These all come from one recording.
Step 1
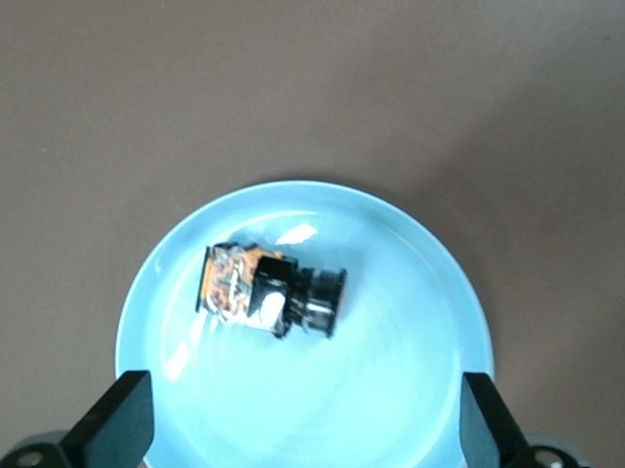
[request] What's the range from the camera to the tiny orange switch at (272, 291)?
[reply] 0.245 metres
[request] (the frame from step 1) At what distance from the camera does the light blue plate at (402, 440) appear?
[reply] 0.268 metres
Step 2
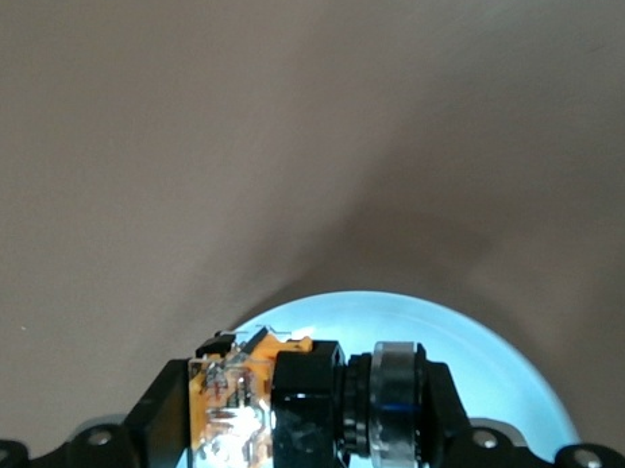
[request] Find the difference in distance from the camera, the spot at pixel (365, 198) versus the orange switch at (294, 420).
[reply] 0.089 metres
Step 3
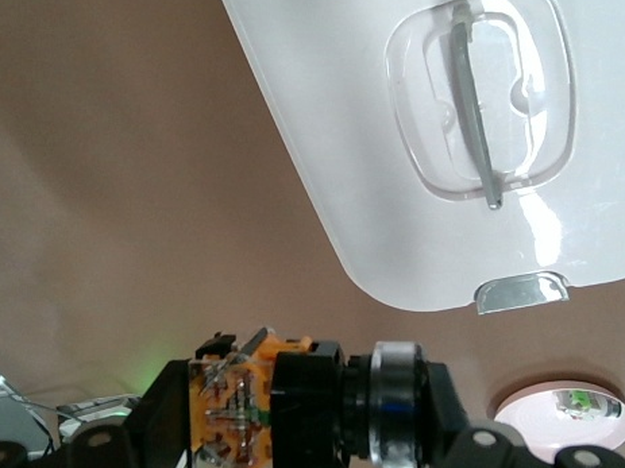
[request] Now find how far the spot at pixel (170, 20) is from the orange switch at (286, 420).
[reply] 0.389 metres
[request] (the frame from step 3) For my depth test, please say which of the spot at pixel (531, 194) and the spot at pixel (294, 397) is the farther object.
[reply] the spot at pixel (531, 194)
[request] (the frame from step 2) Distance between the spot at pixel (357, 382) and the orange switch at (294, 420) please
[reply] 0.019 metres
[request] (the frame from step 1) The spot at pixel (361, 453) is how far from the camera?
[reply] 0.271 metres
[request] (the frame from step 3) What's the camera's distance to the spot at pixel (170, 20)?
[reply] 0.433 metres
